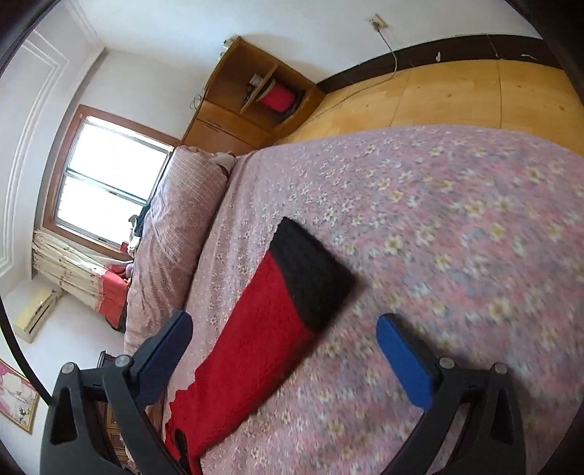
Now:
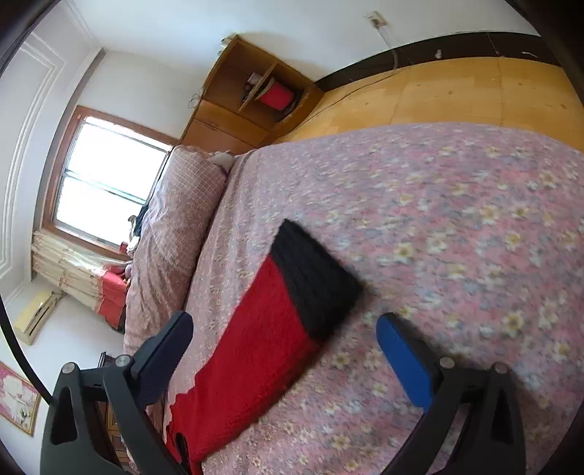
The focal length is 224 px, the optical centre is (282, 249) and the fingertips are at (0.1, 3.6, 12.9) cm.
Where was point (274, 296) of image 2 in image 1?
[272, 291]
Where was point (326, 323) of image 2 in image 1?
[321, 314]
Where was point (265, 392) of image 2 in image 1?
[263, 384]
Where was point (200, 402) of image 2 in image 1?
[200, 397]
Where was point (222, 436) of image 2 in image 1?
[221, 429]
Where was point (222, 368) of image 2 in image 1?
[221, 362]
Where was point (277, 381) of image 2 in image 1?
[274, 372]
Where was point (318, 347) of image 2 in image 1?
[313, 337]
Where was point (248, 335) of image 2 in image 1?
[247, 329]
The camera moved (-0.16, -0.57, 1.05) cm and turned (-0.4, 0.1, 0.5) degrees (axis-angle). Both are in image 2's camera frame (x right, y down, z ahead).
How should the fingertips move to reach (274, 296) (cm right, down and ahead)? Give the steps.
Match in image 1: (272, 291)
Lens distortion: small
Corrected for the turn = (272, 291) rotated by (0.4, -0.1, -0.5) degrees = (272, 289)
Shift in y = 289 - 296 = -7 px, too small to triangulate
Depth ≈ 18.1 cm
Right of the camera = (x - centre x) * depth / focal length = (274 - 282) * 18.1 / 224 = -0.6 cm
Down from the camera = (y - centre y) * depth / focal length = (296 - 249) * 18.1 / 224 = 3.8 cm
From the fingertips = (right, down, depth) - fingertips = (-0.6, 3.8, 18.1) - (0.1, 3.6, 12.9) = (-0.7, 0.2, 5.2) cm
Between the fingers? no
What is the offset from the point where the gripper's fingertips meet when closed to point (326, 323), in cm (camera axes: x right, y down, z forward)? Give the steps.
Match in image 1: (321, 314)
Lens distortion: too large to triangulate
Depth ≈ 13.5 cm
Right of the camera ≈ 2.8 cm
Down from the camera ≈ 4.7 cm
From the fingertips = (right, down, depth) - fingertips = (2.8, 4.7, 13.5) - (0.1, 3.6, 12.9) = (2.7, 1.1, 0.6) cm
Between the fingers? maybe
